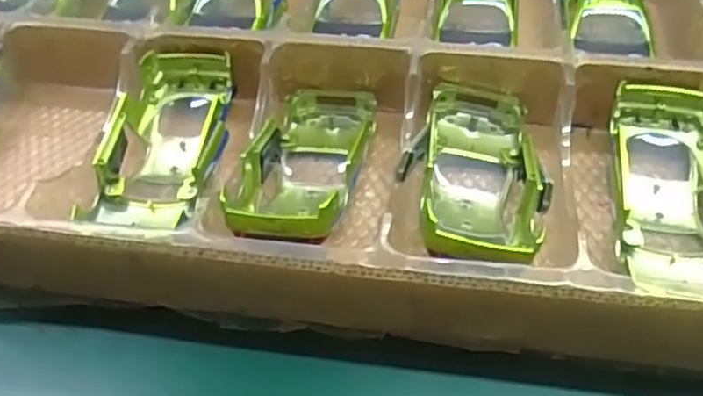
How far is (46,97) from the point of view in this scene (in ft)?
1.401

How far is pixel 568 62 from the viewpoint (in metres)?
0.354

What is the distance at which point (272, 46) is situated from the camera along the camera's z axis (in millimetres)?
377

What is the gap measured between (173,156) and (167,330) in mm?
101

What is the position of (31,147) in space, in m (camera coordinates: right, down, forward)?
(-0.186, -0.030, 0.399)

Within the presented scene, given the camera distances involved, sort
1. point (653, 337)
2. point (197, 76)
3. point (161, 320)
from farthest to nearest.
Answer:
point (197, 76) > point (161, 320) > point (653, 337)

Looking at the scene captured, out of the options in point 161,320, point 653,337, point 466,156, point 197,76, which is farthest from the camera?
point 197,76

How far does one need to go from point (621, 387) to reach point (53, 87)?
36.3cm

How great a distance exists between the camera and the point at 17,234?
0.299 m

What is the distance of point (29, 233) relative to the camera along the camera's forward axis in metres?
0.297

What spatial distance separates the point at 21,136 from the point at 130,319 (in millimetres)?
153

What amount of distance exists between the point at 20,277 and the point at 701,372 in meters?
0.298

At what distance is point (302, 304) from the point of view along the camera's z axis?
11.53 inches

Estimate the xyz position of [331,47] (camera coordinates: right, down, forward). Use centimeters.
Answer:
(-1.1, -8.5, 38.2)

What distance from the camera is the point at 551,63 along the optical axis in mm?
360

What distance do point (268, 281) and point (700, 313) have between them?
0.169 metres

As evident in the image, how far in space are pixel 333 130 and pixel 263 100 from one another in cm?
4.4

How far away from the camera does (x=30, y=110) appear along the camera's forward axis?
423 millimetres

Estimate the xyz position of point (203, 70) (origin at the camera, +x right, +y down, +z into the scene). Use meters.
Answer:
(-0.087, -0.075, 0.401)

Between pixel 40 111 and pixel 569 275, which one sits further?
pixel 40 111

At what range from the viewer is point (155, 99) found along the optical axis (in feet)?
1.289

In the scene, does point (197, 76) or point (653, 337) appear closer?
point (653, 337)

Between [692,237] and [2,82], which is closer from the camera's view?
[692,237]
